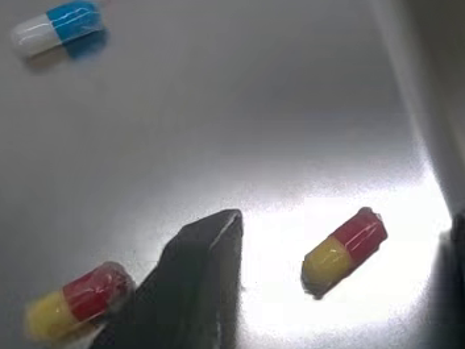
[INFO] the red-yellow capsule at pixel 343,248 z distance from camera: 3.9 in
